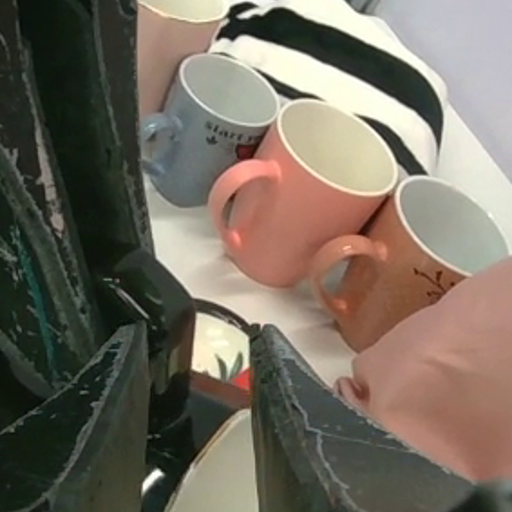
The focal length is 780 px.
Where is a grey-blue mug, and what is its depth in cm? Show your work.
Pixel: (212, 122)
Endpoints: (161, 192), (245, 65)
Span in the image = √((245 - 161)² + (192 - 65)²) = 152 px
Real span ≈ 9.9 cm
Depth = focal length × real span / span in the image = 780 × 9.9 / 152 = 50.8 cm
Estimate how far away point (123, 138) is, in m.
0.158
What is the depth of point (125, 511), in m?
0.107
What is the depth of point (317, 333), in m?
0.502
